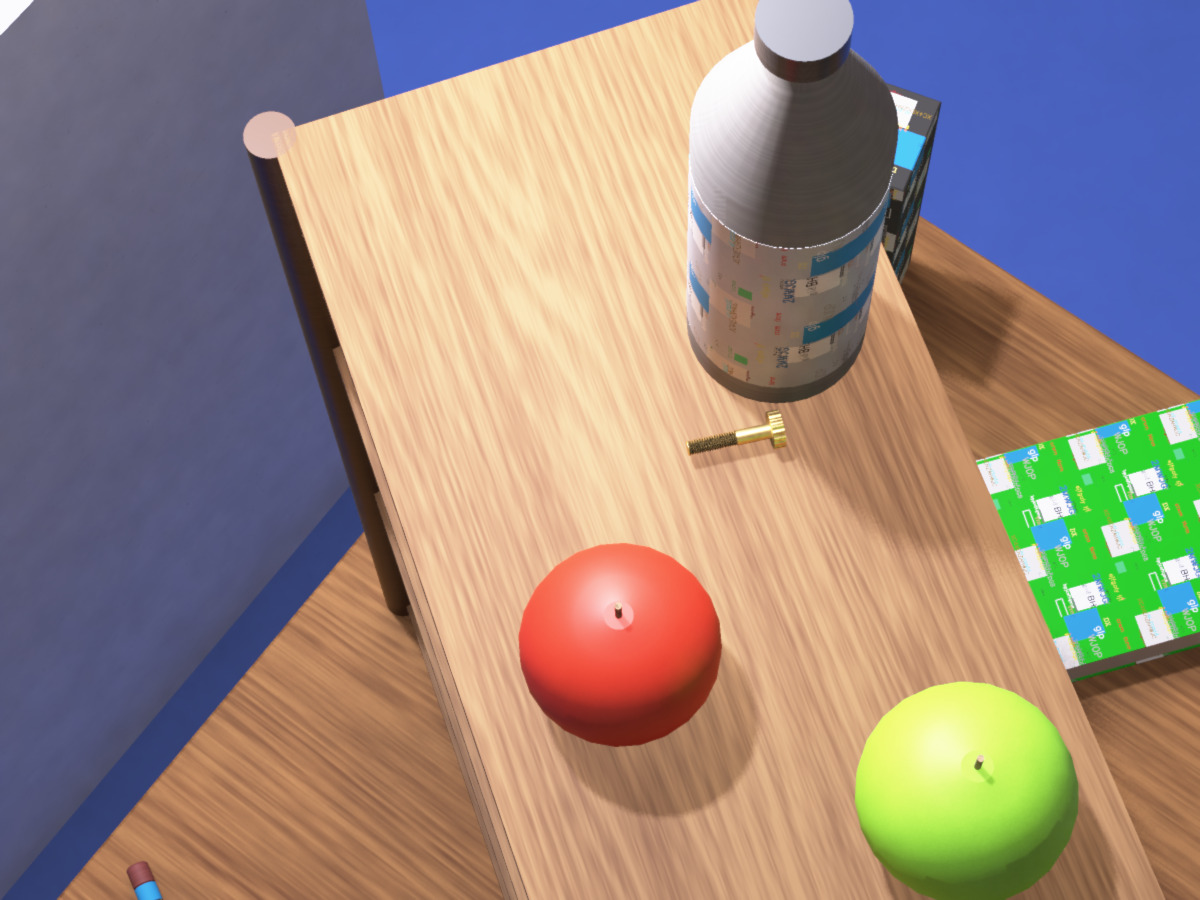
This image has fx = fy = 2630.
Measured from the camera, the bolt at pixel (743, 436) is 0.97 metres away.
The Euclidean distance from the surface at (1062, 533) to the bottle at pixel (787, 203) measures 0.73 metres.
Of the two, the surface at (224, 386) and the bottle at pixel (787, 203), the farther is the surface at (224, 386).
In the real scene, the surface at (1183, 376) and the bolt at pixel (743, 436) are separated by 1.75 metres, point to point.
